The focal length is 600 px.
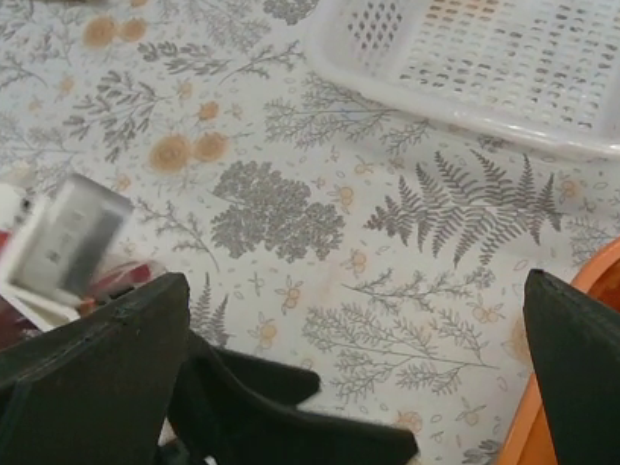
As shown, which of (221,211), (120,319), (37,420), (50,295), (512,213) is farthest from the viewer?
(221,211)

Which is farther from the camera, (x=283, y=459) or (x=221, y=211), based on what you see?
(x=221, y=211)

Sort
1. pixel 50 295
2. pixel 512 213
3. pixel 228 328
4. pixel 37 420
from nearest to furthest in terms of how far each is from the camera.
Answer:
pixel 37 420, pixel 50 295, pixel 512 213, pixel 228 328

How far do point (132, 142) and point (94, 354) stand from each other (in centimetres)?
51.8

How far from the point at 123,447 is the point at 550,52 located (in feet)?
1.599

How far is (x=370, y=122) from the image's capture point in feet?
1.720

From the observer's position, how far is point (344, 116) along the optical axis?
534mm

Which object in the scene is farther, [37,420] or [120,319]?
[120,319]

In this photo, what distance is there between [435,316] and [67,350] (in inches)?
15.32

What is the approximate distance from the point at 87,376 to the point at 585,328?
8.6 centimetres

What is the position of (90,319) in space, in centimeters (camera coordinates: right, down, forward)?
(-4.0, 1.6, 11.4)

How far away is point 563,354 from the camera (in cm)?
11.7

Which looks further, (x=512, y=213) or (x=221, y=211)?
(x=221, y=211)

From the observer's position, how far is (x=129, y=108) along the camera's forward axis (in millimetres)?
604

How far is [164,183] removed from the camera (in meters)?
0.566

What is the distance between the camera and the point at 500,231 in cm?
46.4

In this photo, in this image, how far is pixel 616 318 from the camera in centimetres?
10.7

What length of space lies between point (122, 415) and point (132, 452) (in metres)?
0.010

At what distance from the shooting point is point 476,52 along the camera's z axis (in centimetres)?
51.0

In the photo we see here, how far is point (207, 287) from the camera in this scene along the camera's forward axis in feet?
1.711

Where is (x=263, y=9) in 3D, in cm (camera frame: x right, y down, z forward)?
(-4.6, -22.3, 59.5)

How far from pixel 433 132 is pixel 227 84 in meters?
0.208

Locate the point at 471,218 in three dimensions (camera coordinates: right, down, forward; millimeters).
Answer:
(131, -12, 474)
